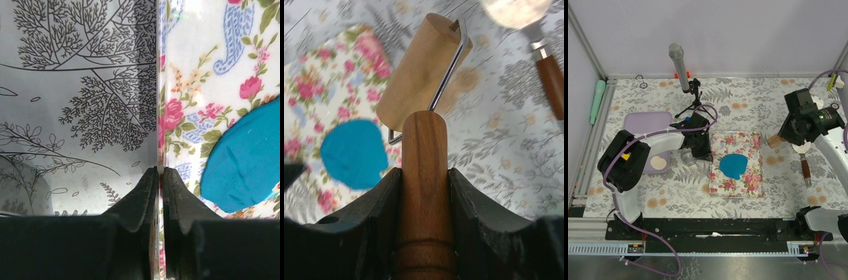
How long is a straight line from the fingertips to the dough at pixel 267,149?
(A) 1.1 centimeters
(B) 2.2 centimeters
(C) 4.4 centimeters
(D) 8.7 centimeters
(D)
